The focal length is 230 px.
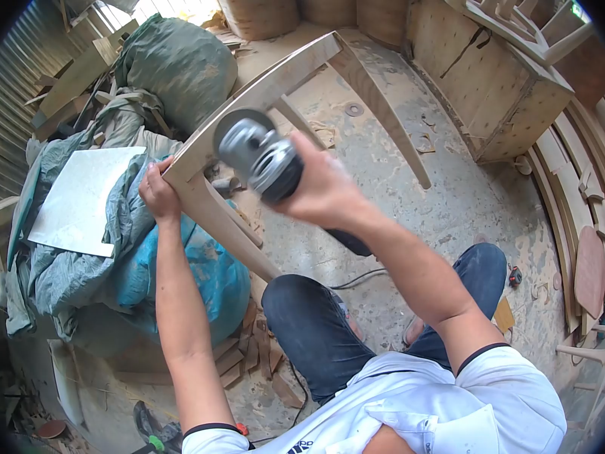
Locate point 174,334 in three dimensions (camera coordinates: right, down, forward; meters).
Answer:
(-0.188, 0.157, 0.278)

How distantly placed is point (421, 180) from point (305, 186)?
1.379ft

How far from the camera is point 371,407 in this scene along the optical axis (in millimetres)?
215

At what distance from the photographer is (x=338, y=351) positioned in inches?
16.38

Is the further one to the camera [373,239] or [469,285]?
[469,285]

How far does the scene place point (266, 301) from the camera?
1.324 ft

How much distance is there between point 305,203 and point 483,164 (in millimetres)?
1131

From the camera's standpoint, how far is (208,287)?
566 mm

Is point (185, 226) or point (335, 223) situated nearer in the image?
point (335, 223)

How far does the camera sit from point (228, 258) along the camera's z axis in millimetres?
572

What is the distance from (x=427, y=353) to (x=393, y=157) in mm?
802

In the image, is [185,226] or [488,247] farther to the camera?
[185,226]

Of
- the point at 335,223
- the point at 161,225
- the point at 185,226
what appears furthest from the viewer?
the point at 185,226

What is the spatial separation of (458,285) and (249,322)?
700 millimetres

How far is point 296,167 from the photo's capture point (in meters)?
0.25

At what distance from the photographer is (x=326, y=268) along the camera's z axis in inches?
33.07

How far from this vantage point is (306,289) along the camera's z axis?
39.6 cm

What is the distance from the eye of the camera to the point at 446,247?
2.617ft

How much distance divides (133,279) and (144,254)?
7.3 centimetres

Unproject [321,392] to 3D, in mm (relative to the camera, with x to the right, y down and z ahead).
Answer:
(43, 385, 442)

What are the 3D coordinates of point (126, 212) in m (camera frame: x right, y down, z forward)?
(-0.424, -0.037, 0.444)

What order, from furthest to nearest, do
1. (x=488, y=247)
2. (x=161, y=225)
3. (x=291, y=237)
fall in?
(x=291, y=237)
(x=488, y=247)
(x=161, y=225)

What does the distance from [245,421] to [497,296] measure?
1000mm
